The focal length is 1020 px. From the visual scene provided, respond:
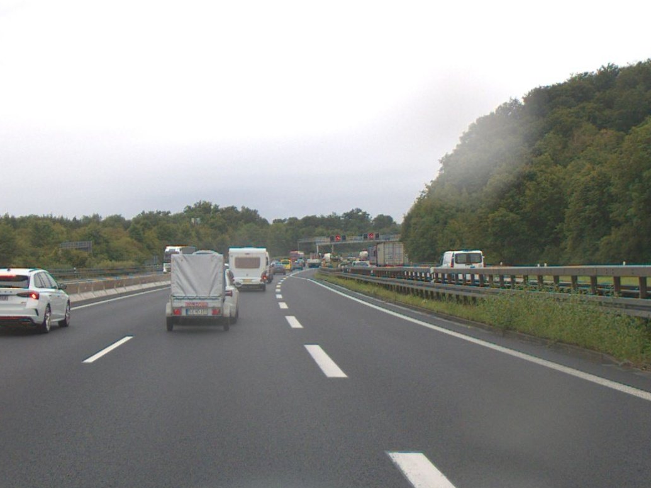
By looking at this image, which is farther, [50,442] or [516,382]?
[516,382]

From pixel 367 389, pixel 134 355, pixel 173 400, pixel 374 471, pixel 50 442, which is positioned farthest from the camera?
pixel 134 355

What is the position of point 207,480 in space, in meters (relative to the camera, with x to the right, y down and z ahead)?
(-0.87, 1.66, 7.39)

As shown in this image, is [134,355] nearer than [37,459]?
No

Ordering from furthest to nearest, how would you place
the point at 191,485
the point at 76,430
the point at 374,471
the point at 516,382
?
the point at 516,382 → the point at 76,430 → the point at 374,471 → the point at 191,485

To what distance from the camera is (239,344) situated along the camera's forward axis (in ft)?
65.3

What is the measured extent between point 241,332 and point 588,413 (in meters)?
13.7

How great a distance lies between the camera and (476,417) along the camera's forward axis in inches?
420

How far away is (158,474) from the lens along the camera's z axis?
7447 mm

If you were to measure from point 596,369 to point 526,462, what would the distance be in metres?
7.93

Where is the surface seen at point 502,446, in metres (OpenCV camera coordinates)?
(1.53, 1.68, 8.91)

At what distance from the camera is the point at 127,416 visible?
1053 centimetres

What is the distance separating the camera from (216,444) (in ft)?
28.5

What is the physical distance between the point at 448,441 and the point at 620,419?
2.48 meters

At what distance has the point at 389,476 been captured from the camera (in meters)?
7.56

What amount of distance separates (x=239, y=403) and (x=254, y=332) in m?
12.6

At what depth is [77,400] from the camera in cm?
1159

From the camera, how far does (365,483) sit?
725 cm

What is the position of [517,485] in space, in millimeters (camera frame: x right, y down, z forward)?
(1359, 1635, 7264)

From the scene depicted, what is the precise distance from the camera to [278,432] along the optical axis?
9.37 m

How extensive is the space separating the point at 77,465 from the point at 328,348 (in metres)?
11.9

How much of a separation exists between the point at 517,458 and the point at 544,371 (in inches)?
279

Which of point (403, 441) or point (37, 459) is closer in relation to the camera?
point (37, 459)
